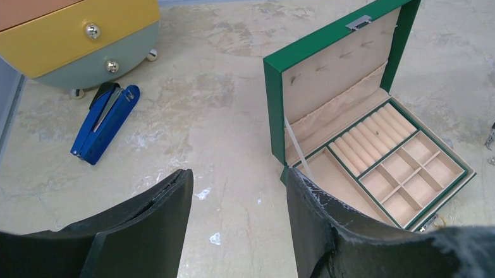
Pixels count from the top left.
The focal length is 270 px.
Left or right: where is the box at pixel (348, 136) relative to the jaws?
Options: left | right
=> right
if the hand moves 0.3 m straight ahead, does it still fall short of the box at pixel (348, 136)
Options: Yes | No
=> No
